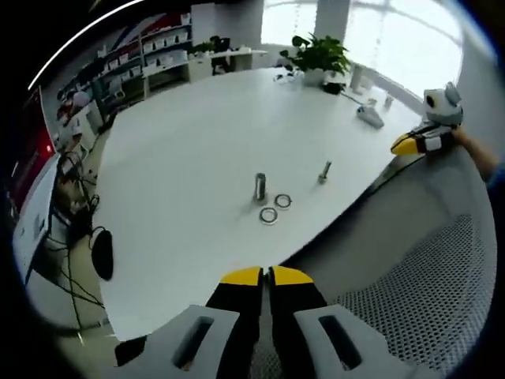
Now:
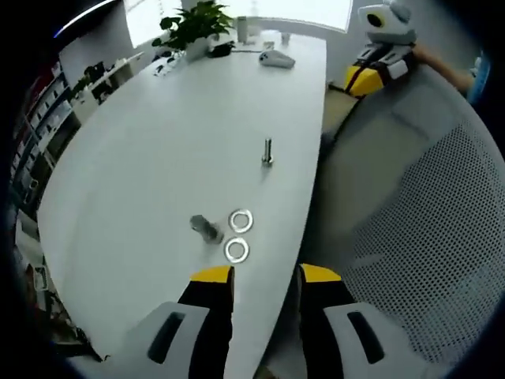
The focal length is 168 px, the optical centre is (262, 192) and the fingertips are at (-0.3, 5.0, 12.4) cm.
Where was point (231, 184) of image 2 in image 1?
[291, 179]
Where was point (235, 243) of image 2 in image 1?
[271, 212]
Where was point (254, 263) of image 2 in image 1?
[275, 230]
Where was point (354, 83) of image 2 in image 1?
[398, 145]
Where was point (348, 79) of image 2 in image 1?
[395, 143]
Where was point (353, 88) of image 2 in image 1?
[395, 149]
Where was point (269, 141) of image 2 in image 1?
[329, 164]
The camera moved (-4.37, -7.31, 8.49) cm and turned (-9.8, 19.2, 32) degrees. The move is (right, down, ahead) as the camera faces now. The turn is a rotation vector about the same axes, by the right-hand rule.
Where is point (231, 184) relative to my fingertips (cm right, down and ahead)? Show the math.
In image 1: (291, 179)
Lens distortion: small
Without the rotation = (291, 179) rotated by (9.8, -19.2, -32) degrees = (217, 152)
Shift in y = 152 - 184 = -32 px
Pixels from centre = 152 - 192 = -40 px
Depth = (focal length * move down - pixels from centre * move ahead) / shift = (168 * (-7.31) - (-40) * 8.49) / (-32) = (-1228.08 - (-339.6)) / (-32) = -888.48 / (-32) = 27.8 cm
Right of the camera = (x - centre x) * depth / focal length = (231 - 262) * 27.8 / 168 = -5.1 cm
Down from the camera = (y - centre y) * depth / focal length = (184 - 192) * 27.8 / 168 = -1.3 cm
Offset = (right, down, depth) - fingertips = (-5.1, -1.3, 27.8) - (-0.3, 5.0, 12.4) = (-4.8, -6.3, 15.4) cm
Would the fingertips close on that exact spot? no
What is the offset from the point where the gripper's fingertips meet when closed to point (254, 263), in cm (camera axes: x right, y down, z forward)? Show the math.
In image 1: (275, 230)
Lens distortion: too large to triangulate
Depth by eye ≈ 21.7 cm
Right of the camera ≈ -1.1 cm
Down from the camera ≈ 9.8 cm
Offset = (right, down, depth) - fingertips = (-1.1, 9.8, 21.7) - (-0.3, 5.0, 12.4) = (-0.8, 4.8, 9.3) cm
Would the fingertips close on that exact spot? no
